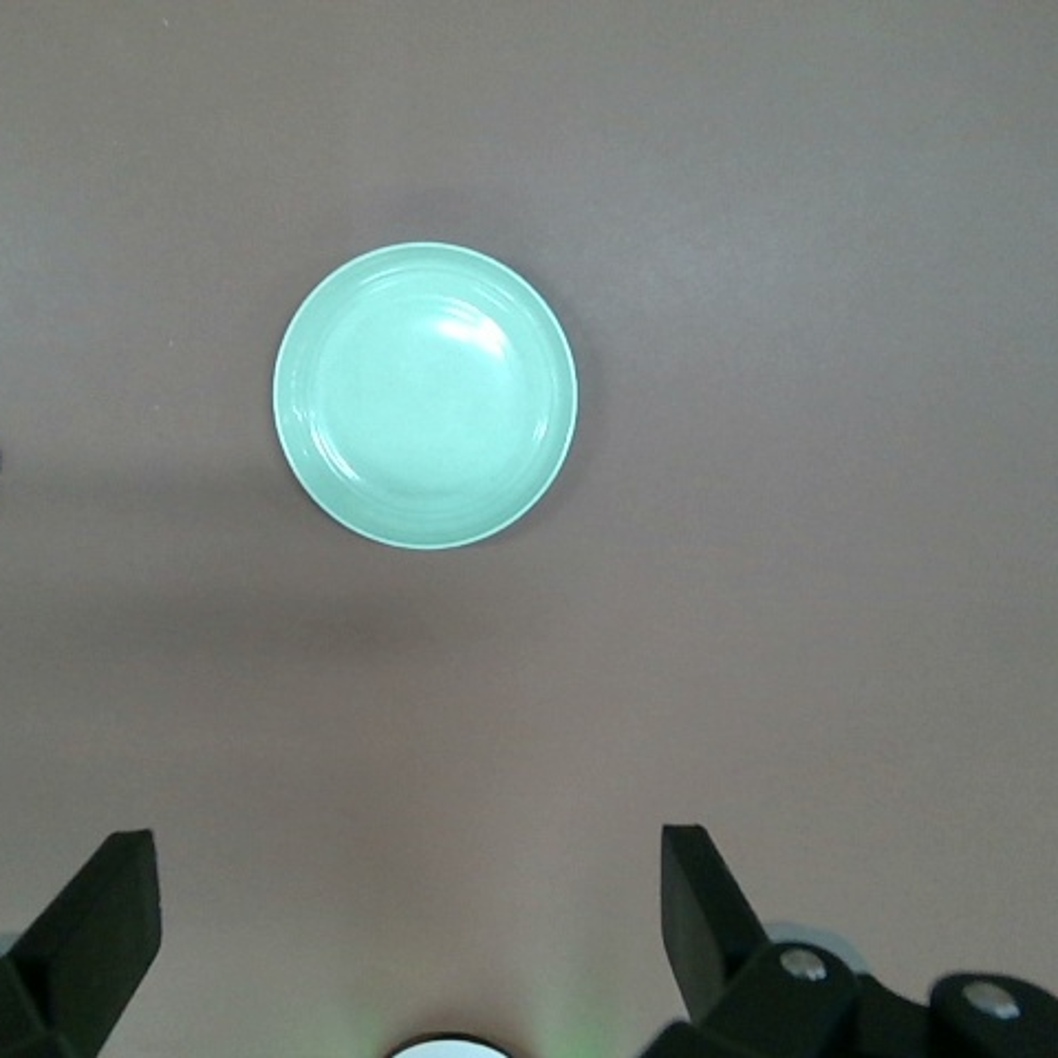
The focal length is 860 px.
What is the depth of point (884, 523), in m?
0.583
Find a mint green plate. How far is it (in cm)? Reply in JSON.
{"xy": [424, 373], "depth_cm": 57.4}
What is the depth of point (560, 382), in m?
0.559
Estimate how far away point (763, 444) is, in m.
0.577
